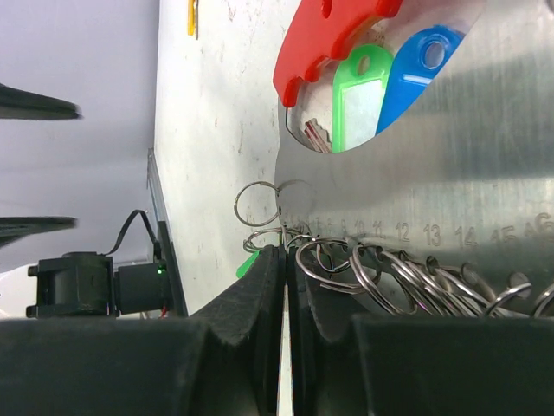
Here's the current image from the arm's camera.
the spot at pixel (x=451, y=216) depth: 8.5 cm
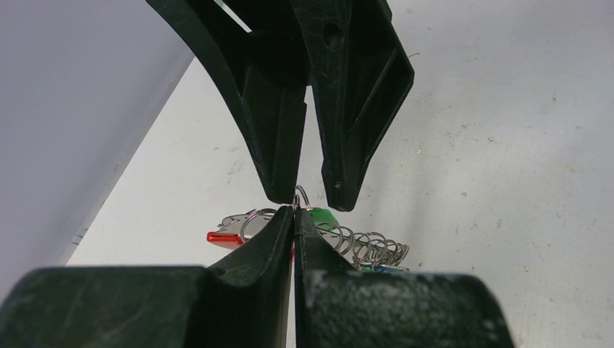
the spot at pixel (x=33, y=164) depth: 45.1 cm
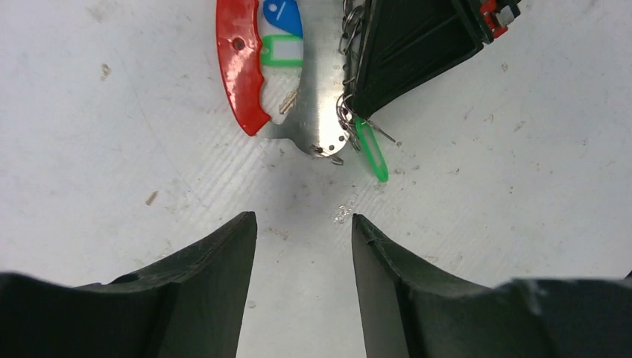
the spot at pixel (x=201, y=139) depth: 23.0 cm
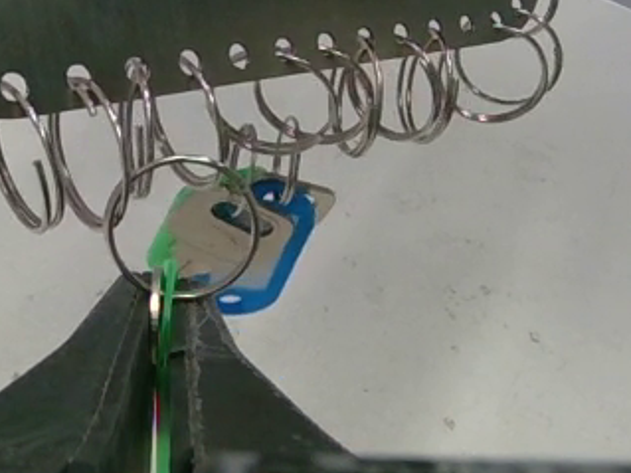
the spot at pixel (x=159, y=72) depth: 13.0 cm
